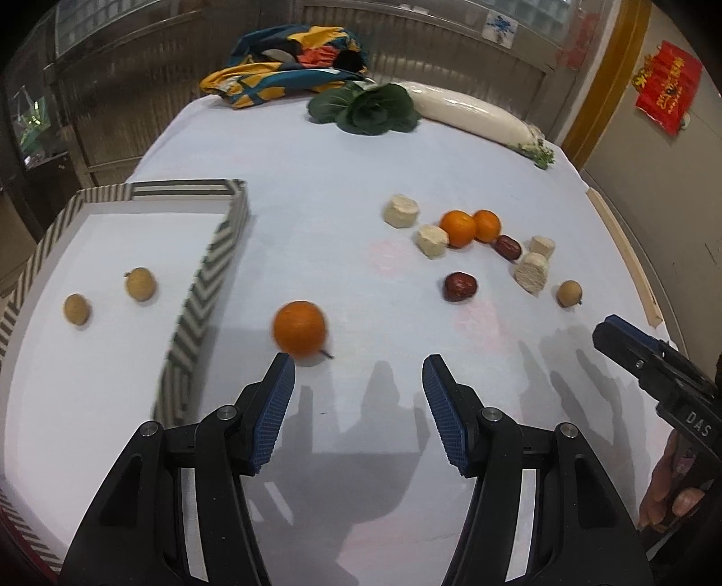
How wide do my fingers need to spread to hold the orange? 2.9 centimetres
I'm wondering how far the orange @ column 299, row 328 is from the white table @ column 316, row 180. 17.6 centimetres
what is distance of the orange to the camera 14.3 centimetres
How distant is the striped tray @ column 212, row 270 from the greens @ column 366, row 108? 32.2 centimetres
